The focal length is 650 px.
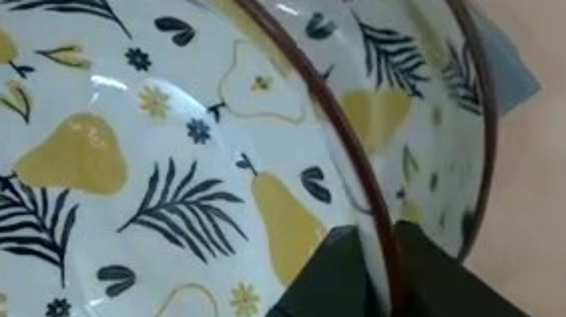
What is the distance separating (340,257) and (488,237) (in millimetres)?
263

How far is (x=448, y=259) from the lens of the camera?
8.7 centimetres

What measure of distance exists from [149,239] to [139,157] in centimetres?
1.9

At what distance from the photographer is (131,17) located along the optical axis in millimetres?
132

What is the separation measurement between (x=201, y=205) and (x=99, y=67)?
39mm

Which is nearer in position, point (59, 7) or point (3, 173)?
point (59, 7)

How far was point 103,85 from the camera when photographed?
14.7 cm

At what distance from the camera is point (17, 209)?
158mm

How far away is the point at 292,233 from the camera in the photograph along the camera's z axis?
13.3cm

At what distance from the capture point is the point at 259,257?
0.140 metres

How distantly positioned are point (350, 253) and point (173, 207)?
0.069 meters

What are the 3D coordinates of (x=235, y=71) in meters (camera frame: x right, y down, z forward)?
(-0.009, -0.017, 0.127)

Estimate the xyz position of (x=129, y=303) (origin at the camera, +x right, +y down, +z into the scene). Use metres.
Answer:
(-0.036, 0.034, 0.153)

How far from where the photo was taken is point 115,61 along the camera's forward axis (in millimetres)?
142

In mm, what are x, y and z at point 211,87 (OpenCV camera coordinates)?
(-15, -15, 134)

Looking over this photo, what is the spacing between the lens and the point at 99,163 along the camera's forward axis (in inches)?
6.05

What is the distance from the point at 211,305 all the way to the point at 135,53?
0.058 m

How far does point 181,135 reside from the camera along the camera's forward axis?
0.144 m

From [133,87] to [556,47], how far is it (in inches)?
8.96
